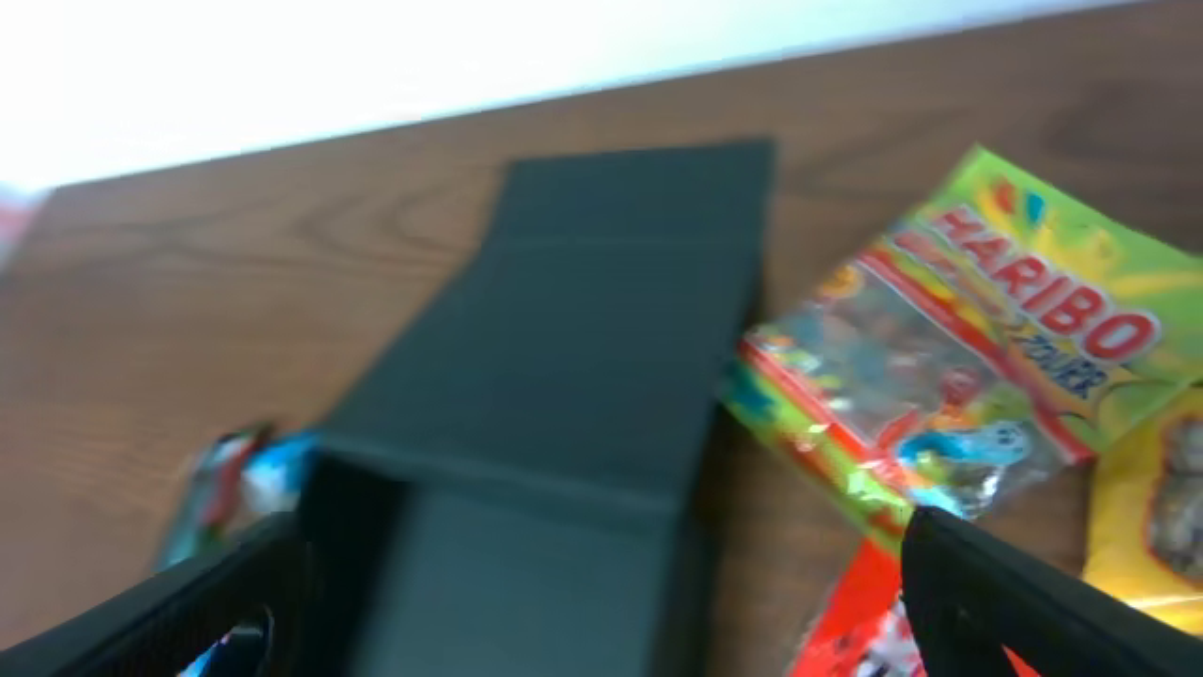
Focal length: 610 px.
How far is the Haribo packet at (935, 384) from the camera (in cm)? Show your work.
Physical span ≈ 17.2 cm
Edges: (821, 478), (1127, 229)
Apparent span = √((1127 − 821)² + (478 − 229)²) = 395 px
Distance from the camera = focal length × physical span / apparent span = 610 × 17.2 / 395 = 26.6 cm
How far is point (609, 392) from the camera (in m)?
0.296
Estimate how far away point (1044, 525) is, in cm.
24.9
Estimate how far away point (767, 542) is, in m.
0.285
